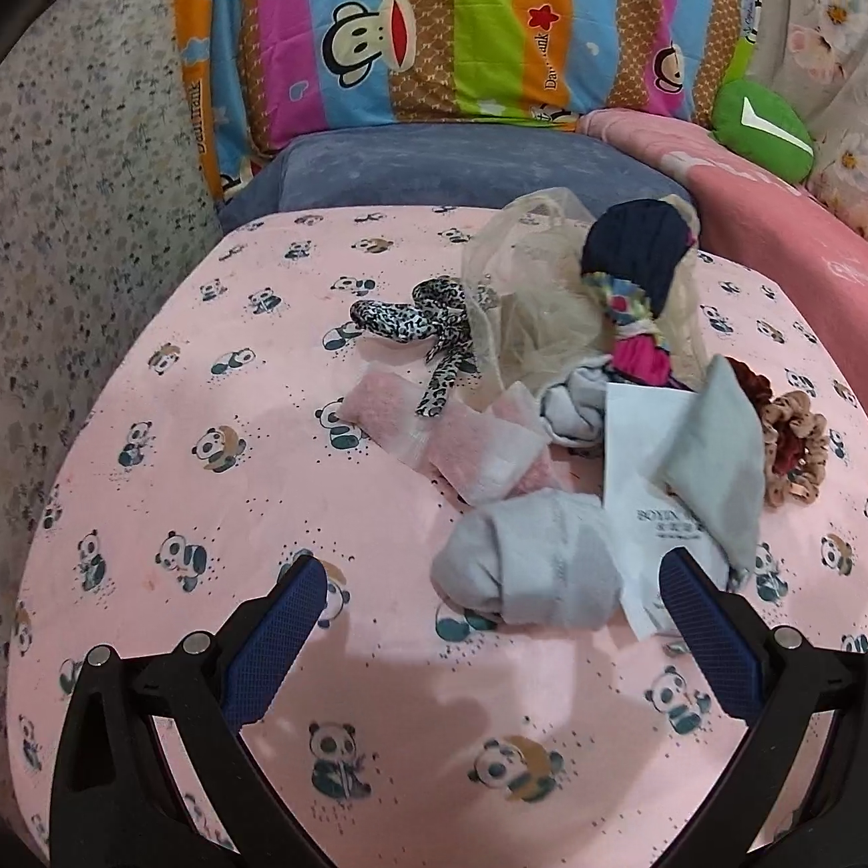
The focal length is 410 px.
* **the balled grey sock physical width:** 66 mm
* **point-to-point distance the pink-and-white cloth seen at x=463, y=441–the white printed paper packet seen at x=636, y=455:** 75 mm
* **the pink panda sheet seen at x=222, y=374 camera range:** 226 mm
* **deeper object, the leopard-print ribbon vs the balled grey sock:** the leopard-print ribbon
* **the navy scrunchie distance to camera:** 178 mm
